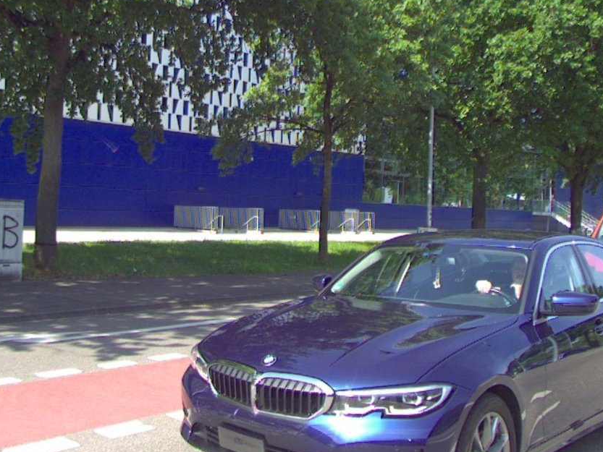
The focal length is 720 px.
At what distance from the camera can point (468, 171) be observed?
28316 millimetres

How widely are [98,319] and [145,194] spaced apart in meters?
24.2

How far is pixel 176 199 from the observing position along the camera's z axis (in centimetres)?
3593

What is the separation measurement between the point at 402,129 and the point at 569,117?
6759 mm

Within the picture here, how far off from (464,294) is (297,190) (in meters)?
38.4

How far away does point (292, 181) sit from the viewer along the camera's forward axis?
4289 centimetres

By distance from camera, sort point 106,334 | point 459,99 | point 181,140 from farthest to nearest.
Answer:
point 181,140 > point 459,99 > point 106,334

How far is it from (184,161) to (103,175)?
517 cm

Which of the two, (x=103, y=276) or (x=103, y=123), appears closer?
(x=103, y=276)

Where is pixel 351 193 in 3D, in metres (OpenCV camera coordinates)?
(3.01, -2.02, 47.37)

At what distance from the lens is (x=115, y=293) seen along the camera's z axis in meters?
13.0

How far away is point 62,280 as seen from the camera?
1422 centimetres

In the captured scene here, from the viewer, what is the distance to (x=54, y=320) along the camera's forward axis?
10485 millimetres

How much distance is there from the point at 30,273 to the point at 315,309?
1129 cm

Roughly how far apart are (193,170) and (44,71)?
23326 mm

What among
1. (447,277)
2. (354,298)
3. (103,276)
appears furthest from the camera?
(103,276)

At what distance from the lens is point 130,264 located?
1739 cm

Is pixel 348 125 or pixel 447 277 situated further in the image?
pixel 348 125

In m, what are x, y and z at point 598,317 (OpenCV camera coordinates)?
(1.84, 0.55, 4.99)

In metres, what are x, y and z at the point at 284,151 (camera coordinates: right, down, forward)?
(-1.07, -4.17, 42.21)

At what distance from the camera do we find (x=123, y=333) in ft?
30.8

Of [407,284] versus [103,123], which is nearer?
[407,284]

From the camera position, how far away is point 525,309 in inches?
180
